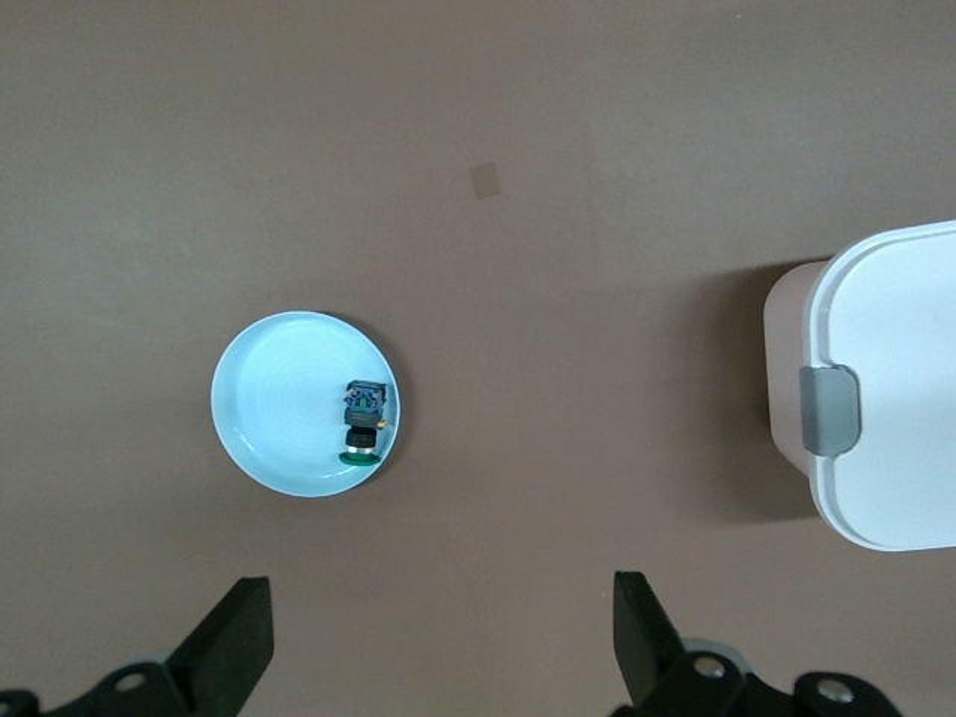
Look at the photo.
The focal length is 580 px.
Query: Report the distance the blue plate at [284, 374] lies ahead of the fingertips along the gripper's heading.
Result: Roughly 40.9 cm ahead of the tips.
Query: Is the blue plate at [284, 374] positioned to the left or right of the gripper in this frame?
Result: The answer is left.
